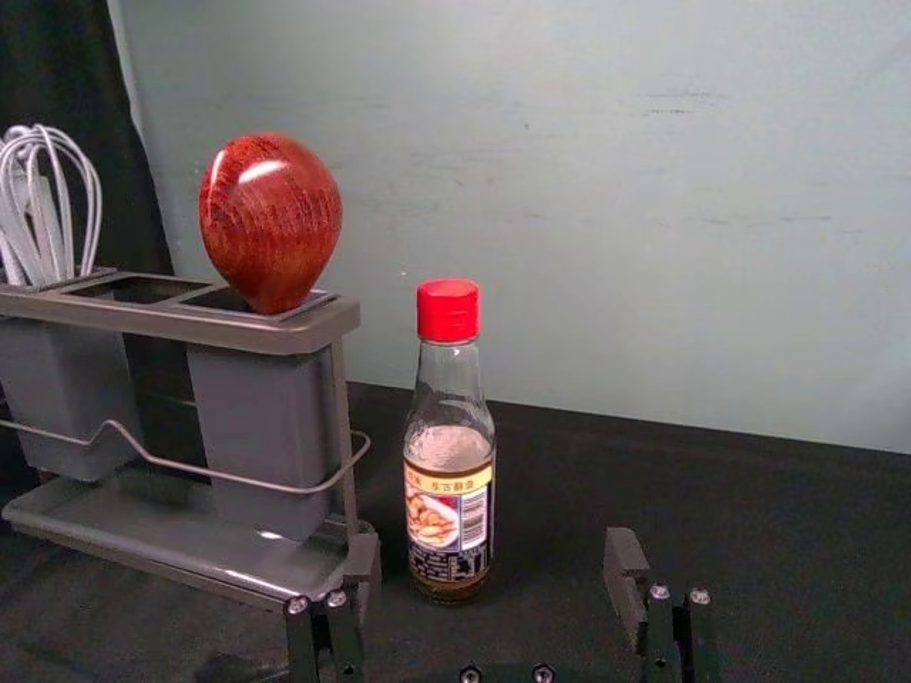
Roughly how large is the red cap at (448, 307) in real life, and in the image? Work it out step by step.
Actual size: about 2.9 cm
Edges: (448, 279), (448, 342)
Size in pixels = 342 - 279 = 63 px
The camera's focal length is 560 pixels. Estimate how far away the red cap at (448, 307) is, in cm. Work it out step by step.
Distance = focal length * actual size / size in pixels = 560 * 2.9 / 63 = 25.8 cm
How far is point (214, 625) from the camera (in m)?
0.29
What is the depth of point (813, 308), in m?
0.71
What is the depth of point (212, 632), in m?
0.28
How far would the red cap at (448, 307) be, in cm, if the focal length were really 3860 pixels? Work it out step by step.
Distance = focal length * actual size / size in pixels = 3860 * 2.9 / 63 = 177.7 cm
